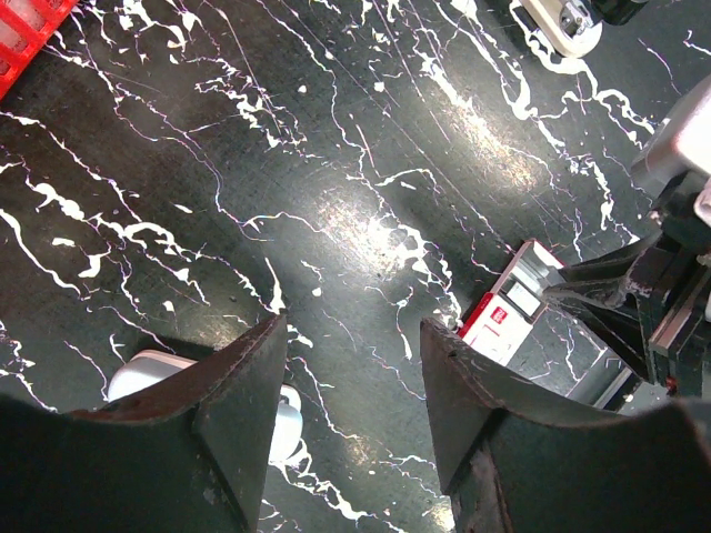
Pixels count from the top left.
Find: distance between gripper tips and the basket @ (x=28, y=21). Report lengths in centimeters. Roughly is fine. 22
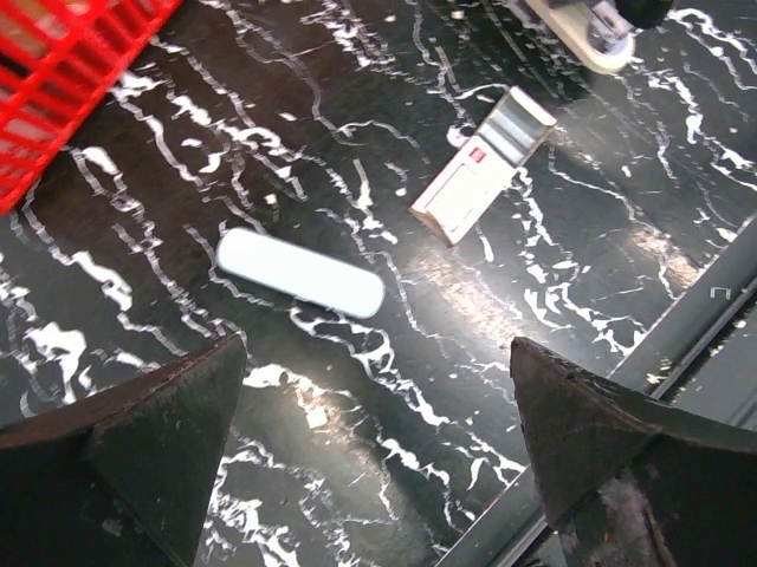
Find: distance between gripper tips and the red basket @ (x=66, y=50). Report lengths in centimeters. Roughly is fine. 25
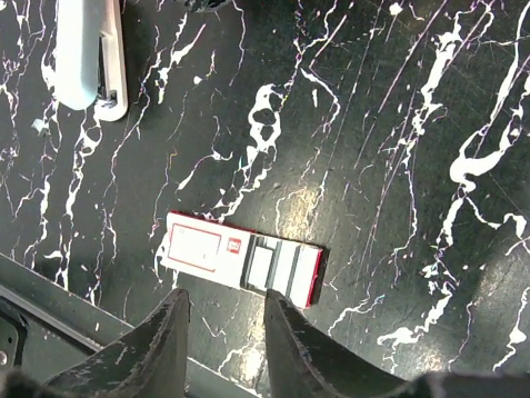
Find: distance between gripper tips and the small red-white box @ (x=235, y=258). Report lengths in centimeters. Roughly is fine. 14
